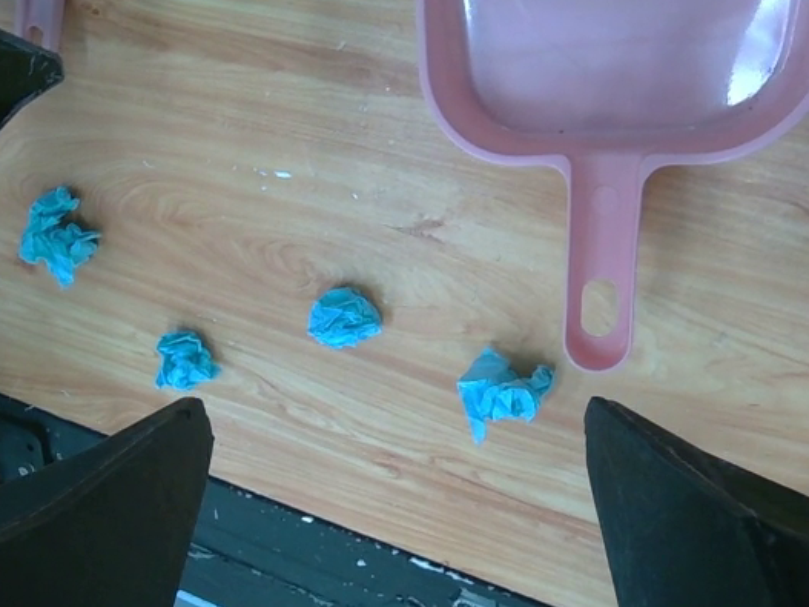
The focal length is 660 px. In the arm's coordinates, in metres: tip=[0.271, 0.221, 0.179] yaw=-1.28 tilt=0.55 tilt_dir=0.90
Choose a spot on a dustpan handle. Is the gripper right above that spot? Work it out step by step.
Dustpan handle: at (605, 175)
Spot straight below the gripper: (511, 219)
Gap right in the image: about 0.040 m
Gap up in the image: about 0.028 m
Image right, in the arm's axes = (cos(yaw), sin(yaw)) = (cos(-1.28), sin(-1.28)) = (0.287, -0.958)
Image up, in the arm's axes = (-sin(yaw), cos(yaw)) = (0.958, 0.287)
Move = gap right * image right + gap up * image up = 0.040 * (0.287, -0.958) + 0.028 * (0.958, 0.287) = (0.038, -0.030) m
New position = tip + move = (0.271, 0.221) + (0.038, -0.030) = (0.309, 0.191) m
Length of the move = sqrt(0.038^2 + (-0.030)^2) = 0.048 m
Lined up (within 0.02 m)? 0.048 >= 0.02, so no
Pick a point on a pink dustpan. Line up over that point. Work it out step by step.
Pink dustpan: at (613, 71)
Spot straight below the gripper: (511, 219)
Gap right in the image: about 0.036 m
Gap up in the image: about 0.062 m
Image right, in the arm's axes = (cos(yaw), sin(yaw)) = (cos(-1.28), sin(-1.28)) = (0.287, -0.958)
Image up, in the arm's axes = (-sin(yaw), cos(yaw)) = (0.958, 0.287)
Move = gap right * image right + gap up * image up = 0.036 * (0.287, -0.958) + 0.062 * (0.958, 0.287) = (0.070, -0.017) m
New position = tip + move = (0.271, 0.221) + (0.070, -0.017) = (0.341, 0.204) m
Length of the move = sqrt(0.070^2 + (-0.017)^2) = 0.072 m
Lined up to begin with (within 0.02 m)? 0.072 >= 0.02, so no
